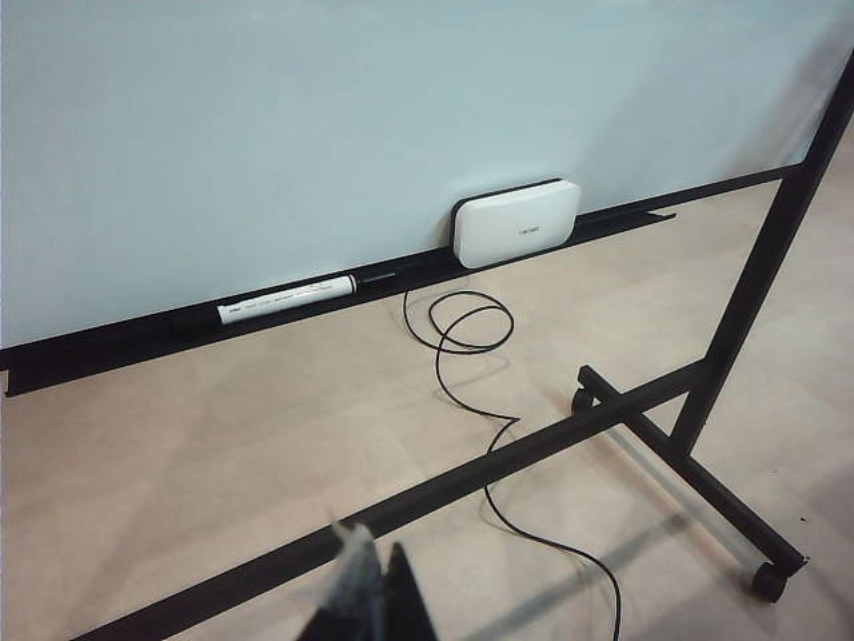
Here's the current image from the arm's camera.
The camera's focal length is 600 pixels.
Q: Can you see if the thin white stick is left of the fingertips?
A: Yep.
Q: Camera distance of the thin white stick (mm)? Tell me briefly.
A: Looking through the camera, the thin white stick is about 471 mm away.
